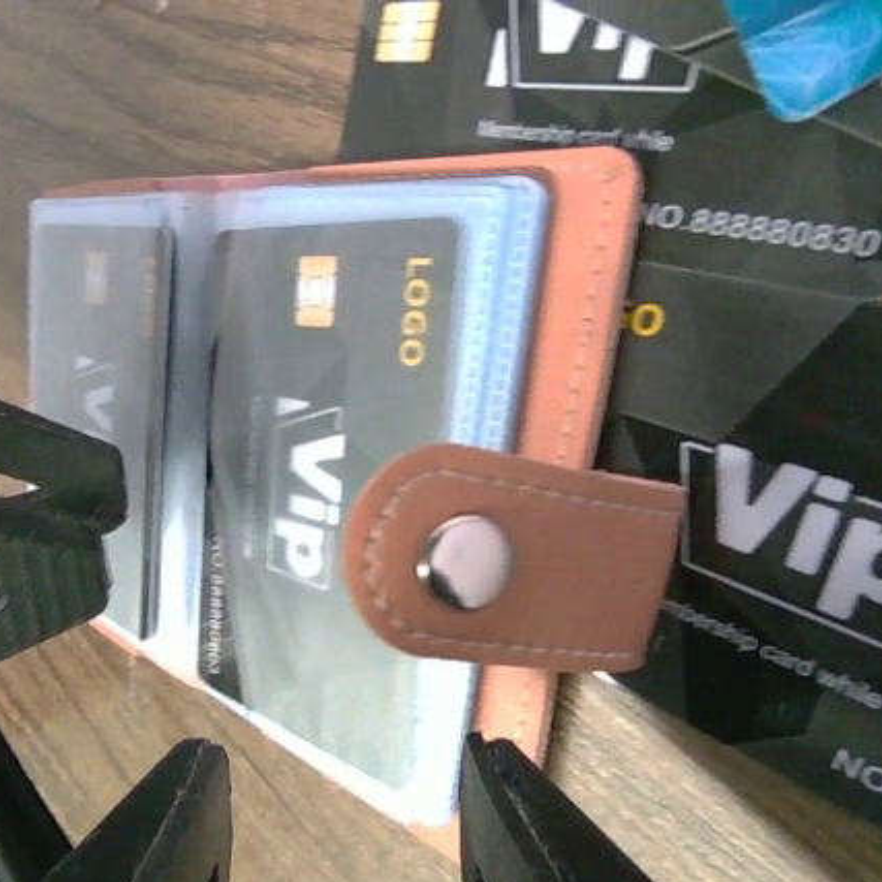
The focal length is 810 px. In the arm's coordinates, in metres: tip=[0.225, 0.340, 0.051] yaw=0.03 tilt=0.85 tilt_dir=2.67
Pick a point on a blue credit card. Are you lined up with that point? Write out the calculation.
Blue credit card: pixel (814, 50)
Going straight down, the gripper lands at: (482, 728)
Gap right in the picture ≈ 0.038 m
Gap up in the picture ≈ 0.082 m
Picture right, in the arm's axes = (cos(yaw), sin(yaw)) = (cos(0.03), sin(0.03)) = (1.000, 0.030)
Picture up, in the arm's axes = (-sin(yaw), cos(yaw)) = (-0.030, 1.000)
Move = gap right × picture right + gap up × picture up = 0.038 × (1.000, 0.030) + 0.082 × (-0.030, 1.000) = (0.036, 0.083) m
Target = tip + move = (0.225, 0.340) + (0.036, 0.083) = (0.261, 0.423) m
Length of the move = √(0.036² + 0.083²) = 0.090 m
Lined up (within 0.02 m)? 0.090 ≥ 0.02, so no
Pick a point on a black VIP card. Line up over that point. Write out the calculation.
Black VIP card: pixel (759, 197)
Going straight down, the gripper lands at: (482, 728)
Gap right in the picture ≈ 0.032 m
Gap up in the picture ≈ 0.069 m
Picture right, in the arm's axes = (cos(yaw), sin(yaw)) = (cos(0.03), sin(0.03)) = (1.000, 0.030)
Picture up, in the arm's axes = (-sin(yaw), cos(yaw)) = (-0.030, 1.000)
Move = gap right × picture right + gap up × picture up = 0.032 × (1.000, 0.030) + 0.069 × (-0.030, 1.000) = (0.030, 0.070) m
Target = tip + move = (0.225, 0.340) + (0.030, 0.070) = (0.255, 0.410) m
Length of the move = √(0.030² + 0.070²) = 0.076 m
Already lined up (within 0.02 m)? 0.076 ≥ 0.02, so no
